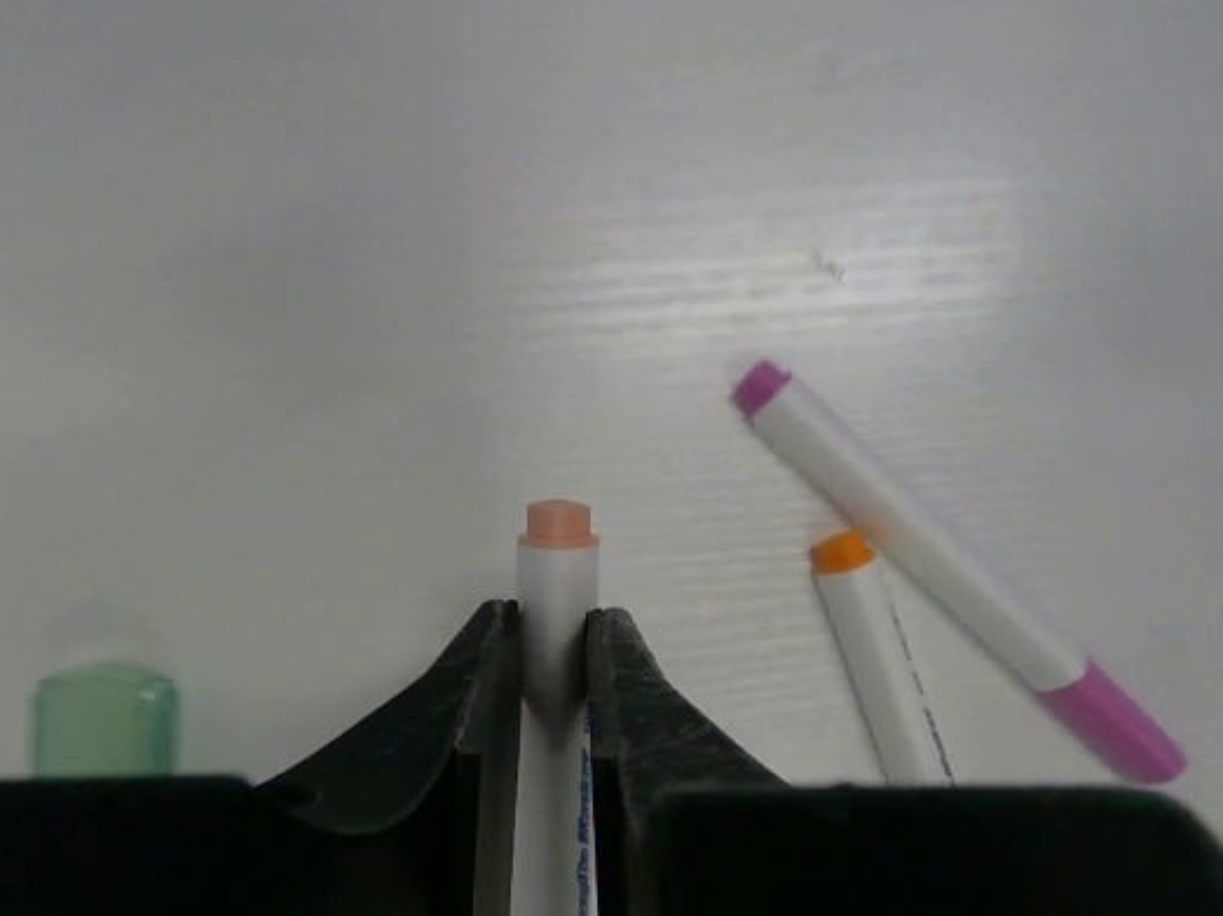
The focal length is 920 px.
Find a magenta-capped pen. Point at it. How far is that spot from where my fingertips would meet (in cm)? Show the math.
Where the fingertips would meet: pixel (556, 624), depth ≈ 14.9 cm
Magenta-capped pen: pixel (781, 406), depth ≈ 19.2 cm
Forward = object depth − fingertip depth = 19.2 − 14.9 = 4.3 cm
Right of the fingertips ≈ 4.5 cm
Down from the fingertips ≈ -4.1 cm
Straight-line distance = √(forward² + right² + down²) = √(4.3² + 4.5² + (-4.1)²) = 7.5 cm
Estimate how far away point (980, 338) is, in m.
0.195
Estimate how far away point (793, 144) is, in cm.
19.5
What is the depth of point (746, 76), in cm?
19.5
